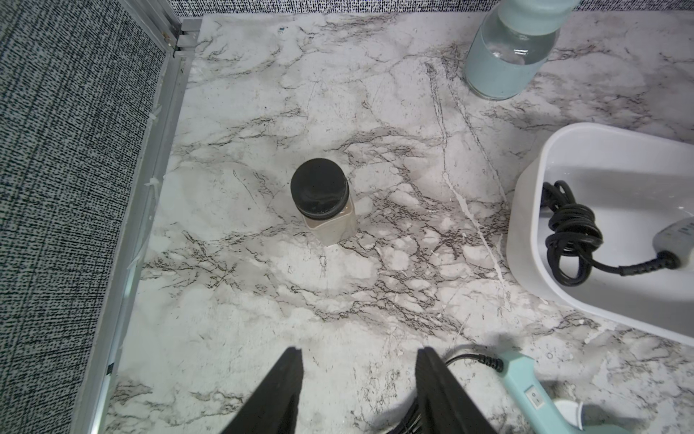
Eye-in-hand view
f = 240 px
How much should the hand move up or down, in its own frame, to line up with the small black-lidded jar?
Up: 1.2 inches.
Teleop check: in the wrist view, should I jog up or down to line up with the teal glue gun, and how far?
Down: 5.8 inches.
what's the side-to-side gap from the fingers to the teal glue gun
Right: 6.7 inches.
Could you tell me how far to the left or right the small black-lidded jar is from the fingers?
Left: 1.0 inches.
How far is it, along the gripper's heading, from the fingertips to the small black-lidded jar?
About 4.2 inches.
